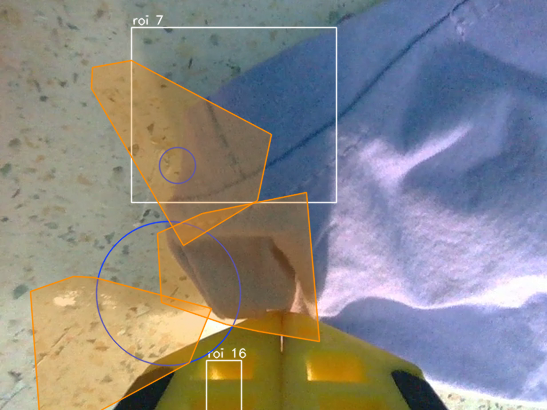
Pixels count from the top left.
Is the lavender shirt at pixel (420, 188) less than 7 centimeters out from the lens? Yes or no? no
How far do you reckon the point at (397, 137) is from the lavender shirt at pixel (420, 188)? 1.8 centimeters
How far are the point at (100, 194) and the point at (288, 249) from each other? 5.3 centimeters
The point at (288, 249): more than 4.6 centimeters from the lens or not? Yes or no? yes
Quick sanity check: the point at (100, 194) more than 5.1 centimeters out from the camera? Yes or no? yes
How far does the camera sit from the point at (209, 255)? 9.7 centimeters
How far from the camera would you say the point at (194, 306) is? 10.4 centimeters
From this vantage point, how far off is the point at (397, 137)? 9.9 centimeters
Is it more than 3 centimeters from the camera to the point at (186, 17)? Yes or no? yes
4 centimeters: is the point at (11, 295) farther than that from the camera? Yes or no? yes
